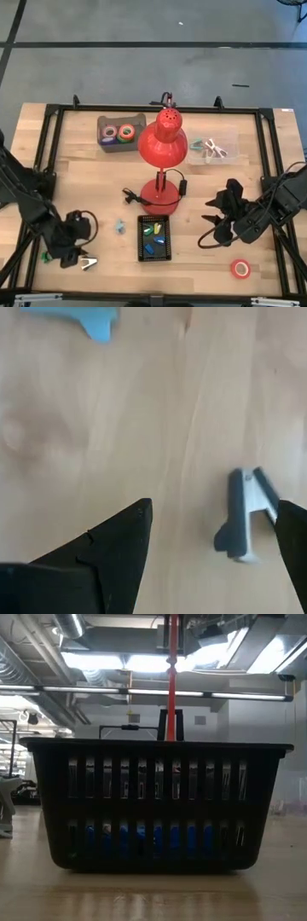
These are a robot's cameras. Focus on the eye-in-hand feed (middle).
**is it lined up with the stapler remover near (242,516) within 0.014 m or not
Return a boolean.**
False

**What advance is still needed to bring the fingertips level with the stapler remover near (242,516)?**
1.7 in from the fingertips.

